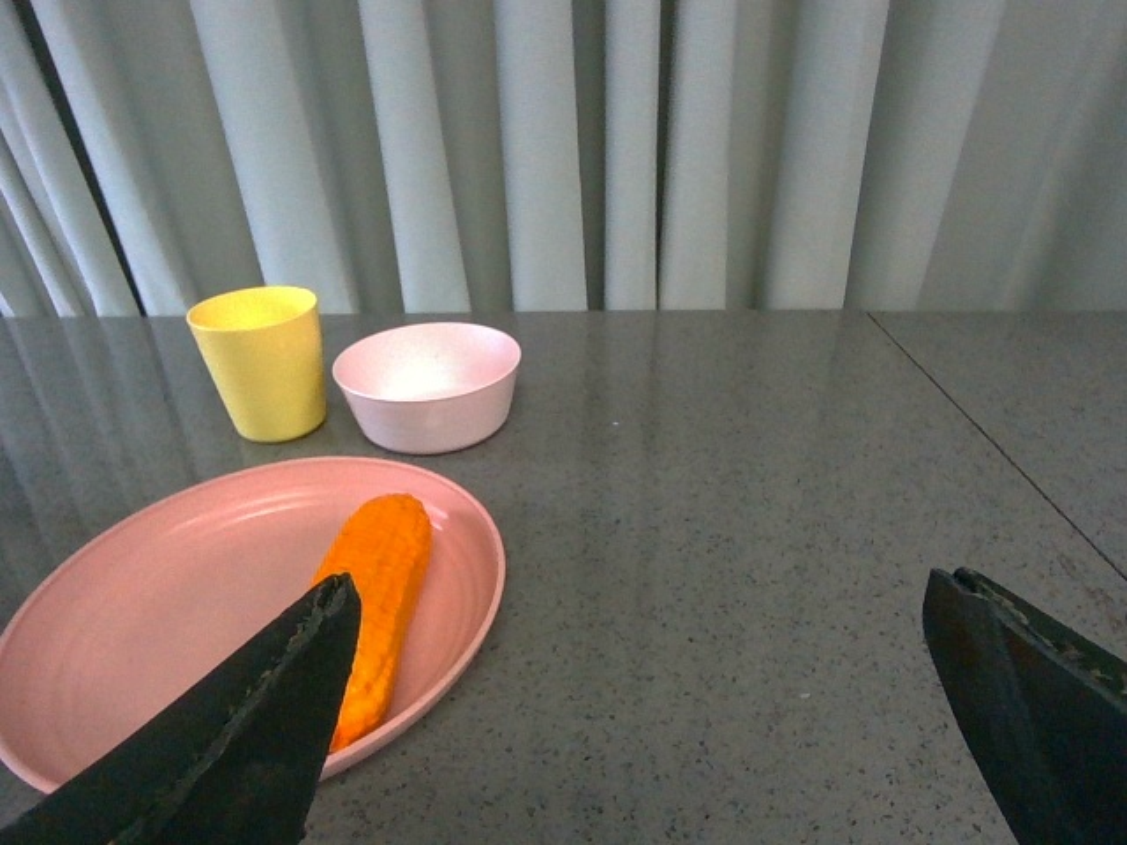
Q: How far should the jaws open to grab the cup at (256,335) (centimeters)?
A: 6.5 centimeters
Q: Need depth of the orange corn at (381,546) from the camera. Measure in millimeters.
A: 304 millimeters
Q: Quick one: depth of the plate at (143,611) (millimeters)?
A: 315 millimeters
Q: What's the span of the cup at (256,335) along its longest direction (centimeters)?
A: 10.2 centimeters
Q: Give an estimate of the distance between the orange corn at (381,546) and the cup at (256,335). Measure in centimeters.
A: 17.6 centimeters
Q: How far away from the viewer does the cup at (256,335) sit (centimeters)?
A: 40.4 centimeters
